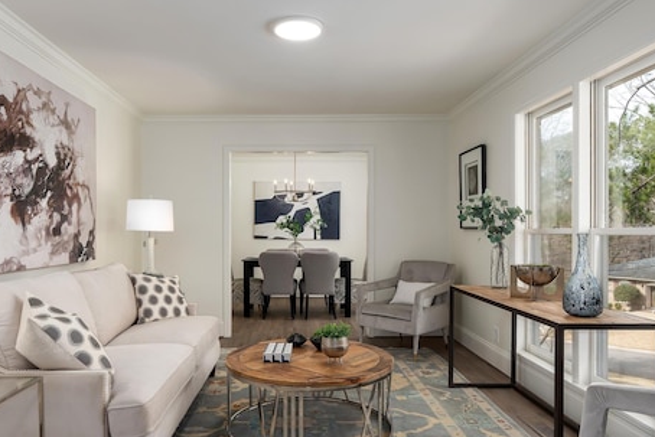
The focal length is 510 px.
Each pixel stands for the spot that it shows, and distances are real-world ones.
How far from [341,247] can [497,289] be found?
5160mm

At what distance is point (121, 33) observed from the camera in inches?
122

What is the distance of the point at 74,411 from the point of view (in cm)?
199

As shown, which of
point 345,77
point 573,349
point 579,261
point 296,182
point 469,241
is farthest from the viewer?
point 296,182

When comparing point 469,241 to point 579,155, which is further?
point 469,241

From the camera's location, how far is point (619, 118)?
2938 millimetres

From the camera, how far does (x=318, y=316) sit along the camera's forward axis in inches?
270

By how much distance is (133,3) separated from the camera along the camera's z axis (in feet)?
8.81

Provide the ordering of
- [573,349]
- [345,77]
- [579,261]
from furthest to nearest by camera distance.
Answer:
1. [345,77]
2. [573,349]
3. [579,261]

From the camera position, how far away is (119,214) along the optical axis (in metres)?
4.60

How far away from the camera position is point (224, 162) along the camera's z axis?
537 cm

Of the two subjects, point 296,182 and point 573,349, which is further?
point 296,182

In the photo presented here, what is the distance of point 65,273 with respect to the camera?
3.09 metres

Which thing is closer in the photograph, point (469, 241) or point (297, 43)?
point (297, 43)

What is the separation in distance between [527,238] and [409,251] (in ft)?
5.67

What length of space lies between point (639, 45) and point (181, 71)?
9.47 feet

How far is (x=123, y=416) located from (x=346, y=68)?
2.84 m

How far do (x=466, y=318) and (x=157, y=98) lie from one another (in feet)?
11.8

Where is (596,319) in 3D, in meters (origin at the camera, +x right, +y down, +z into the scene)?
(1.28, 0.48, 2.52)

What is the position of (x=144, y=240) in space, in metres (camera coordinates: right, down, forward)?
(-1.92, 0.23, 5.25)

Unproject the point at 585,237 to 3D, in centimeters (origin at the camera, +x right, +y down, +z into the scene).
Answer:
(134, 10, 277)

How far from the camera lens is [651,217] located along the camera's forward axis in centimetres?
268

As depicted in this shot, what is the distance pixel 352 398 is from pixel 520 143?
7.50ft
